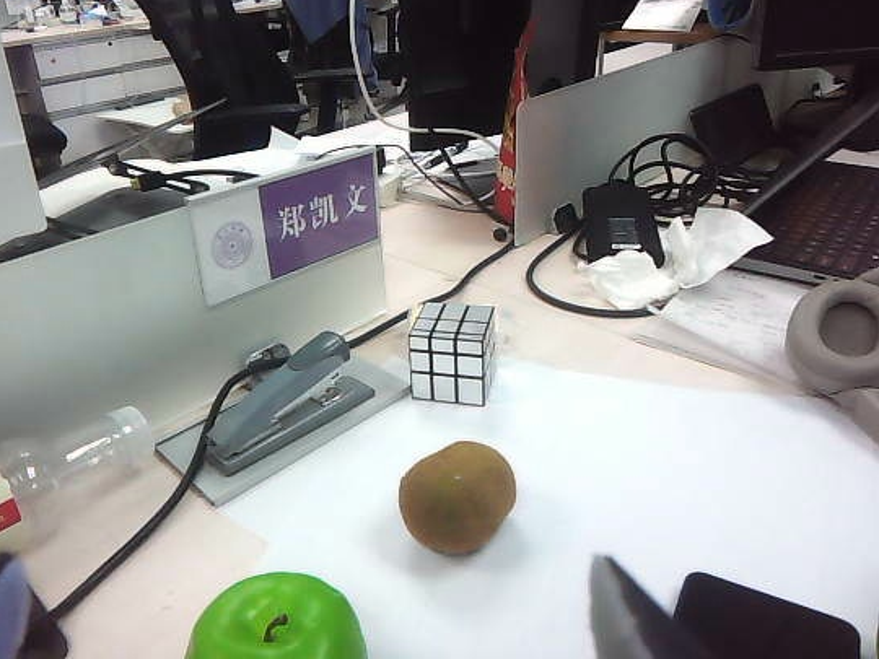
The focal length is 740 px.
(1) If the stapler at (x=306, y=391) is ranked as more distant from the camera than the black phone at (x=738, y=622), is that ranking correct or wrong?
Solution: Correct
(2) Pushing it toward the image centre, which direction does the stapler go: right or left?
Solution: Right
(3) To slide the stapler horizontally in the image until it touches the black phone, which way does the stapler move, right or left?
Solution: Right
(4) Would the stapler need a longer hook than the black phone to pull it in to the camera?
Solution: Yes
(5) Suppose the black phone and the brown fuzzy kiwi trade spots. Would the black phone then be the one farther right in the image?
Solution: No
